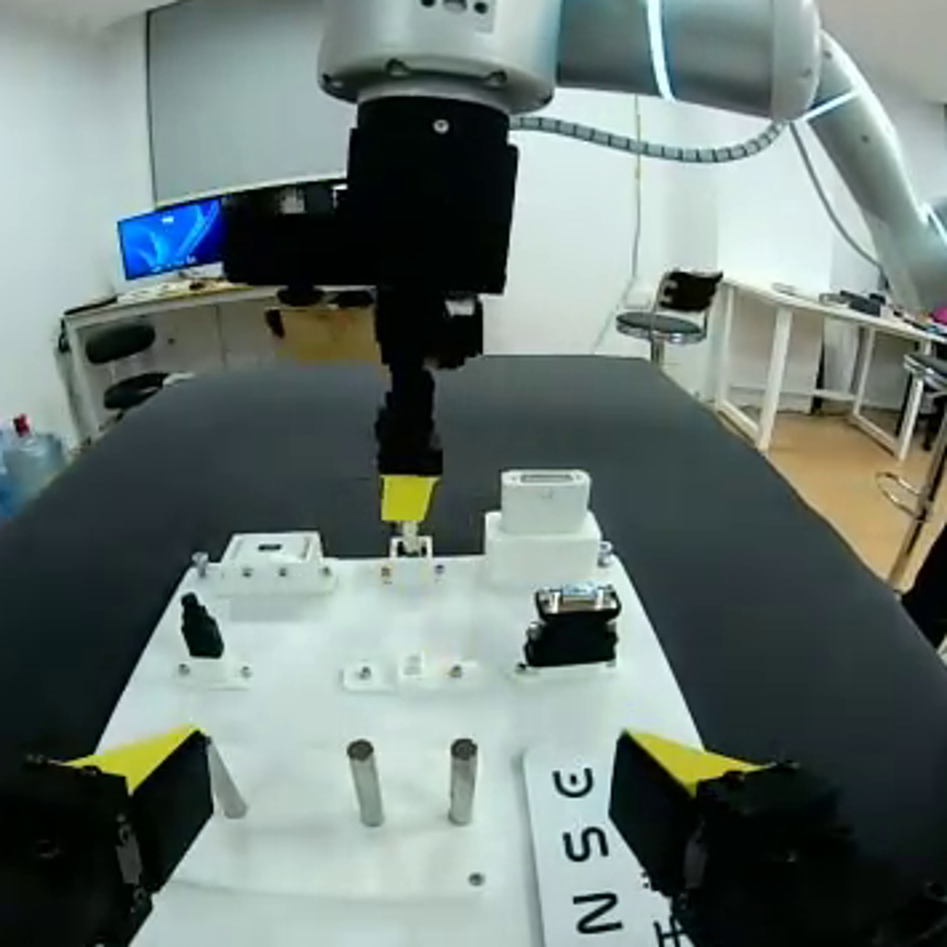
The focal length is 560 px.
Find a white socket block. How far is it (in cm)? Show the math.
Pixel: (537, 500)
Edges: (502, 502), (588, 502)
Apparent span = 588 - 502 = 86 px
Physical span ≈ 4.3 cm
Distance = focal length · physical span / apparent span = 560 · 4.3 / 86 = 28.0 cm
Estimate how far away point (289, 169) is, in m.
2.611
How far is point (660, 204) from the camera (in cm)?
236.7
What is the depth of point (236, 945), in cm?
13.6
